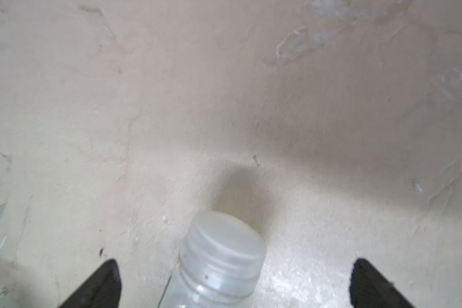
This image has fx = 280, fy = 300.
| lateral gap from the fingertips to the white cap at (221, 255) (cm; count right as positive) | -0.5 |
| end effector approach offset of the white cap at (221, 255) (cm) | 2.5 |
